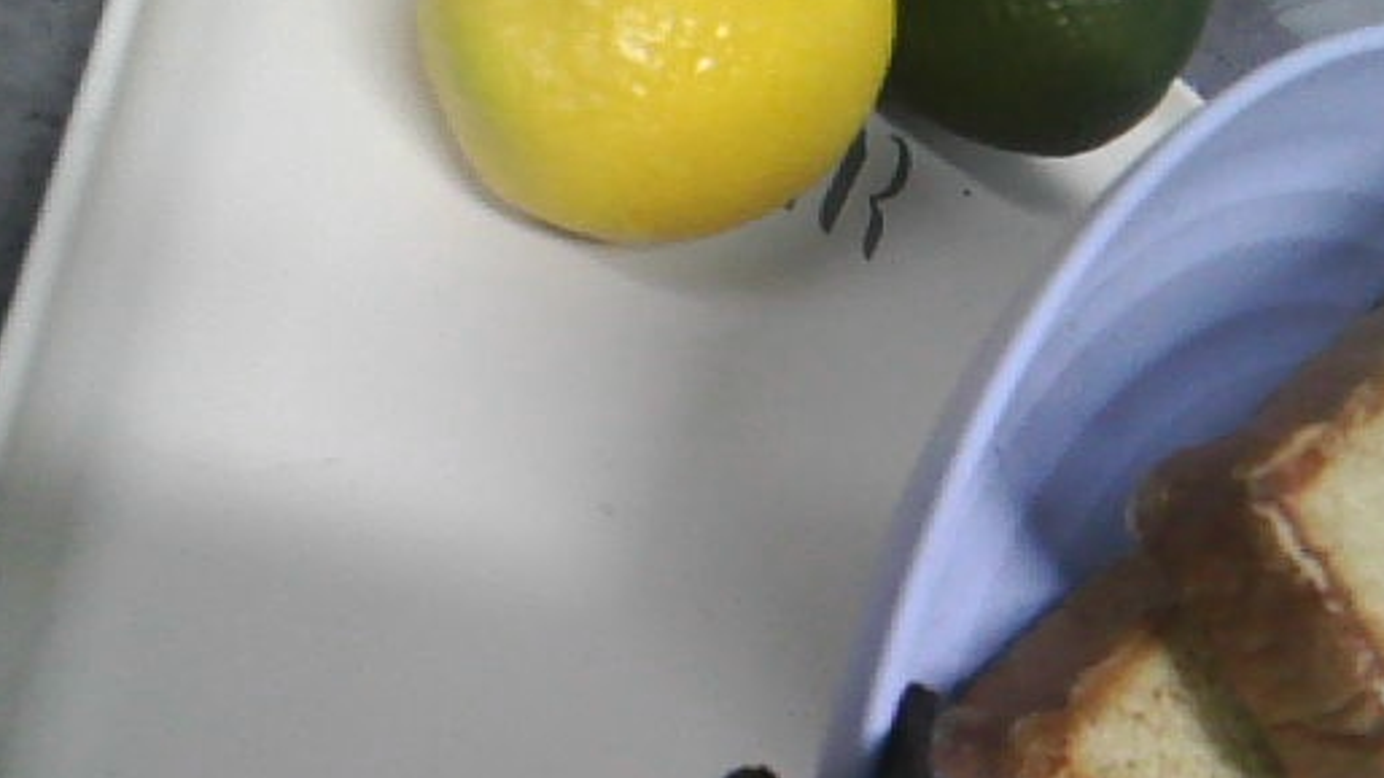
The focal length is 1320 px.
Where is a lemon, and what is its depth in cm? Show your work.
Location: (623, 111)
Endpoints: (445, 113), (865, 113)
Size in the image = 865 - 445 = 420 px
Actual size: about 6.3 cm
Depth = focal length * actual size / size in the image = 1320 * 6.3 / 420 = 19.8 cm
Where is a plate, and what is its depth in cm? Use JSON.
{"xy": [432, 528], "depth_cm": 19.8}
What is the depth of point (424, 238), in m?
0.203
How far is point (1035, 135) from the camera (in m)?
0.256
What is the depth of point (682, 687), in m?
0.226
